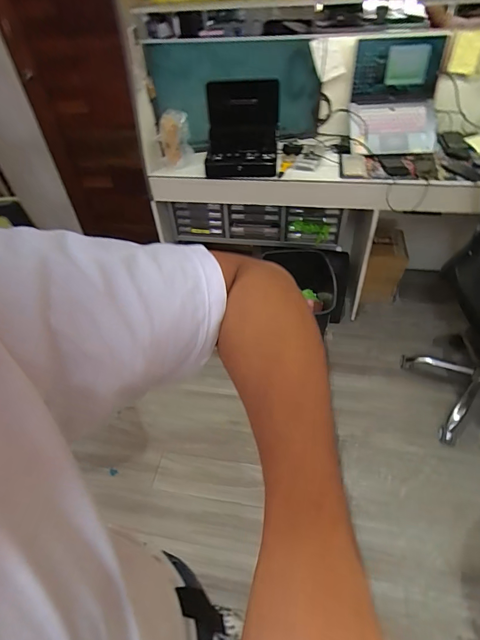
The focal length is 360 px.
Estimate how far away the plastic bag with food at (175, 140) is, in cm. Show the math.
Opposite edges: (169, 109), (176, 164)
True size ≈ 22.4 cm
Apparent size = √((176 − 169)² + (164 − 109)²) = 55 px
Depth = focal length × true size / apparent size = 360 × 22.4 / 55 = 146.6 cm
